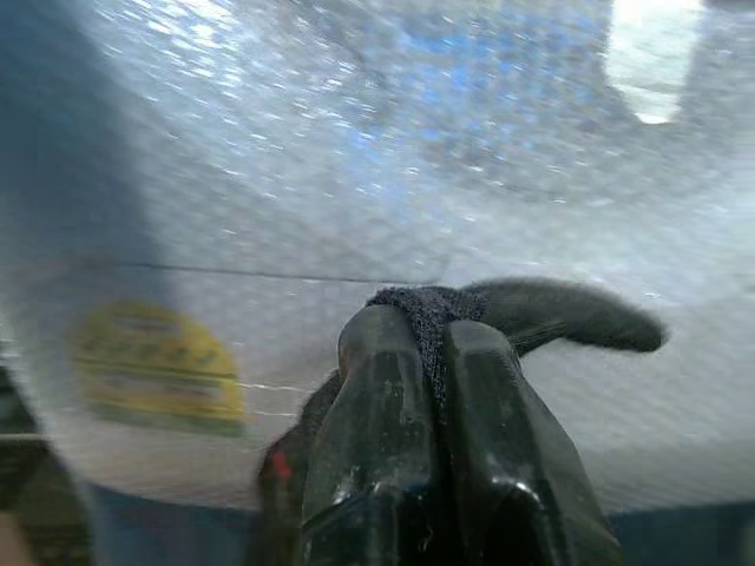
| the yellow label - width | 76 millimeters |
